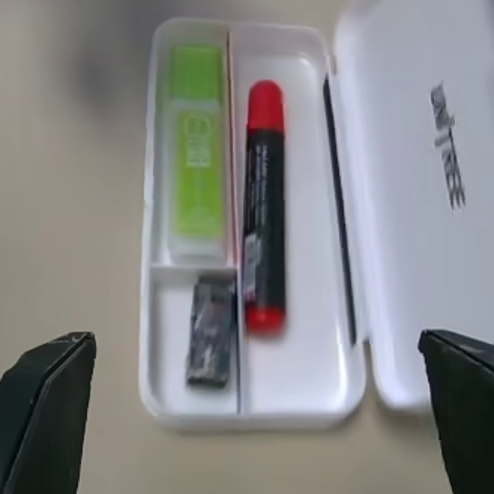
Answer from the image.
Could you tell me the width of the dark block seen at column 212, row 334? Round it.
2 cm
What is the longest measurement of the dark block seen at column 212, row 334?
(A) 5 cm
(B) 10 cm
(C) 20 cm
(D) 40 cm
A
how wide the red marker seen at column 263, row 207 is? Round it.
2 cm
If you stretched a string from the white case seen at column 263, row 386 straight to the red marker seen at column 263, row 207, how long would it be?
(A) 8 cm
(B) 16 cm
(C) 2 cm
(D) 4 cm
A
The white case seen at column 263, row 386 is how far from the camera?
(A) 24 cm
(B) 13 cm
A
